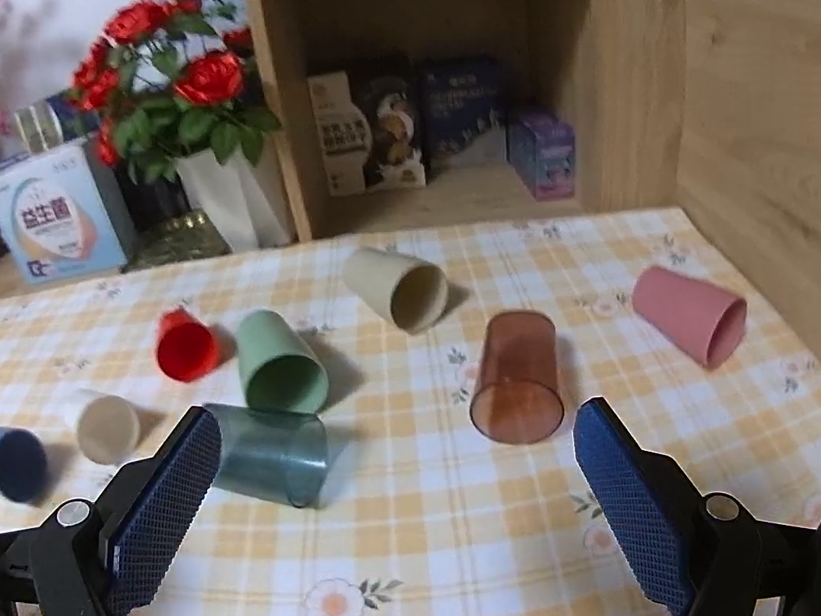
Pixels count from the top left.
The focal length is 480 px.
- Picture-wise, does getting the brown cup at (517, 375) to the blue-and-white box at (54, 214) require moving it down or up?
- up
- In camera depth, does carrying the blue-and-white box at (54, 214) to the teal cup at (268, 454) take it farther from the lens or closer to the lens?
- closer
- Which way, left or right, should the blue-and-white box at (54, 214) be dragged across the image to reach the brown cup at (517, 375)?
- right
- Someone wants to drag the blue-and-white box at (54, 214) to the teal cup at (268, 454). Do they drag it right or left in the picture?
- right
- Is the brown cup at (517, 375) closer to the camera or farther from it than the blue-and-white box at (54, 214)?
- closer
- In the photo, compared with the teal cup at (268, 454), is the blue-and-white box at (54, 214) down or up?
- up
